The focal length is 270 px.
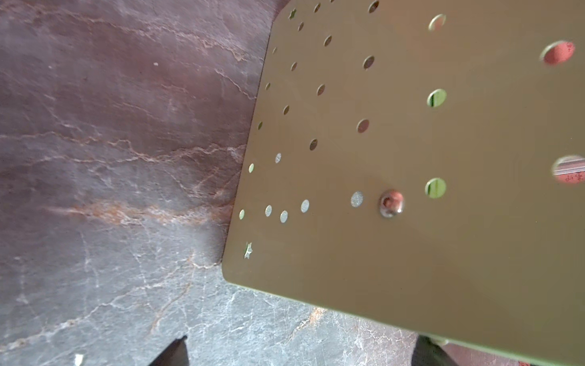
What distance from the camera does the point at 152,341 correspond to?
0.144 metres

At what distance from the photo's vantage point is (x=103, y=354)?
131mm

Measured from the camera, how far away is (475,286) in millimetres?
65

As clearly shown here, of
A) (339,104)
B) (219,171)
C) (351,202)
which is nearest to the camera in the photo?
(351,202)

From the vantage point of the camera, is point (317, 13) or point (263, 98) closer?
point (317, 13)

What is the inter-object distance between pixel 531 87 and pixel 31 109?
19.1 cm

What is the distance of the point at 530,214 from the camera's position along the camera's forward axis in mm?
61

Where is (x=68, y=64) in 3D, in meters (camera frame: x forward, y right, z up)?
(0.140, -0.111, 0.054)

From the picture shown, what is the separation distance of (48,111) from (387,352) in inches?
13.04

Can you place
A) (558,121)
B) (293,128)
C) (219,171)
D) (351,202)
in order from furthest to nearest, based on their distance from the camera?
(219,171)
(293,128)
(351,202)
(558,121)

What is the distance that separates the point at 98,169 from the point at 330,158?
11.7 centimetres

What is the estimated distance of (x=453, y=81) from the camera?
87 mm

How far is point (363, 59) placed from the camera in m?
0.126

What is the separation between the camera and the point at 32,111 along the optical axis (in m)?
0.129

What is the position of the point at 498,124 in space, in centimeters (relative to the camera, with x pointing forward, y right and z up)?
(7.3, 5.7, 1.5)

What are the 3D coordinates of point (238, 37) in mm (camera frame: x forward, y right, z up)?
(209, -40, 101)

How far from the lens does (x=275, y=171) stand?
15.7 cm

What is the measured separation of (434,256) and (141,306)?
0.145 meters

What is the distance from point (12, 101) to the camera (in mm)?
125

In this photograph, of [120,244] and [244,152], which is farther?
[244,152]

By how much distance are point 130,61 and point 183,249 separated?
0.104 m

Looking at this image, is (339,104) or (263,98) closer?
(339,104)

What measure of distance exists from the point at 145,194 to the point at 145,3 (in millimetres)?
107
